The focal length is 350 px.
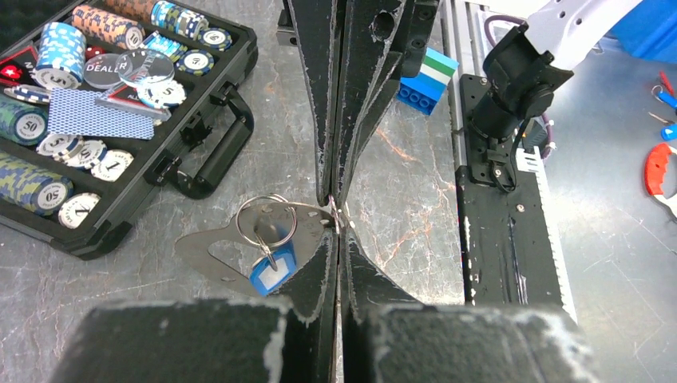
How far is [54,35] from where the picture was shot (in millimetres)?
367

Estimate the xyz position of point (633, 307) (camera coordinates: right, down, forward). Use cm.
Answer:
(35.0, 13.9, 41.4)

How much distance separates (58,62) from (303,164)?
27.6 cm

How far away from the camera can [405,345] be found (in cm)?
3.1

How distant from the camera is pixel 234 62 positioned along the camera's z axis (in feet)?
1.385

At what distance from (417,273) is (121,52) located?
16.92 inches

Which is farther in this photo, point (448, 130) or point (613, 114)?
point (613, 114)

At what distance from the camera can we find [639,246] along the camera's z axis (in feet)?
1.500

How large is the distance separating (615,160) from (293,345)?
645 millimetres

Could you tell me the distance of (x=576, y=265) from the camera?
42.8 cm

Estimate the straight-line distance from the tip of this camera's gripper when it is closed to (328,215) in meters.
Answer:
0.011

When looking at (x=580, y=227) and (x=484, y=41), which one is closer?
(x=580, y=227)

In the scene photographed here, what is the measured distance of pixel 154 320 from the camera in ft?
0.107

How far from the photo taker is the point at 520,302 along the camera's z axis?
0.394 m

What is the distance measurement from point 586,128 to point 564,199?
15.8 centimetres

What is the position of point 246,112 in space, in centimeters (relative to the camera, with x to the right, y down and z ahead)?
(-12.0, -9.9, 42.2)

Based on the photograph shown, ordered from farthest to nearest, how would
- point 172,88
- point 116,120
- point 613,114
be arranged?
point 613,114, point 172,88, point 116,120

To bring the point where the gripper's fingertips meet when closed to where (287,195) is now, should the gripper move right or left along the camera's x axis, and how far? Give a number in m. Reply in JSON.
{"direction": "left", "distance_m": 0.066}

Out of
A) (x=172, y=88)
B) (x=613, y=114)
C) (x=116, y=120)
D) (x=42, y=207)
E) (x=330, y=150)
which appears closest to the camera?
(x=330, y=150)

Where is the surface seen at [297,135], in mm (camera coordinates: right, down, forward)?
(-61, -75, 454)

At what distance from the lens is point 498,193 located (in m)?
0.459

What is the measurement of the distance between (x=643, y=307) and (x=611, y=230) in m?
0.100

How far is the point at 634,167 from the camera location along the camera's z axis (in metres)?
0.523

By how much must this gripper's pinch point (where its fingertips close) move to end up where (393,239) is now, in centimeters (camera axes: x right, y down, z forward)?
(6.0, 3.7, 25.7)

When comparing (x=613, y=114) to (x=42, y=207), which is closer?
(x=42, y=207)

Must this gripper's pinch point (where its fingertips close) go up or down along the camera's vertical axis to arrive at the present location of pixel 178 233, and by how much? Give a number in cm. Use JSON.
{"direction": "down", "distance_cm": 2.5}

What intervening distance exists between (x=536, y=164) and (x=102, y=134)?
53.9 centimetres
